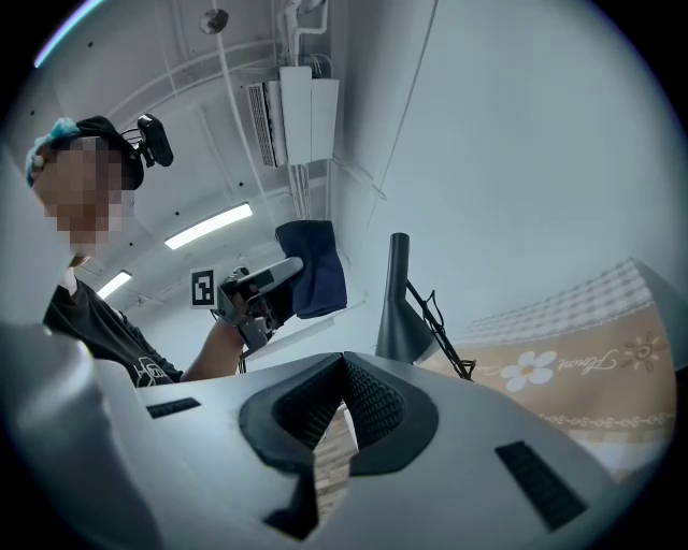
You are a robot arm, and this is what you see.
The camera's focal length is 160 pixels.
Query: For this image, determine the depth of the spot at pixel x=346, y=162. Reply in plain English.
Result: It's roughly 176 cm from the lens.
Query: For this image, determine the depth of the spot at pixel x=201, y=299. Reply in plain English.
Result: It's roughly 20 cm from the lens.
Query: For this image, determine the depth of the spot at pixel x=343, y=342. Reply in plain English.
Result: It's roughly 260 cm from the lens.
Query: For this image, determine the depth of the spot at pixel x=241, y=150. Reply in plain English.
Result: It's roughly 153 cm from the lens.
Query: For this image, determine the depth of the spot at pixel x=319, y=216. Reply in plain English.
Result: It's roughly 288 cm from the lens.
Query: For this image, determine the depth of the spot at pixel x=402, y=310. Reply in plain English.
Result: It's roughly 30 cm from the lens.
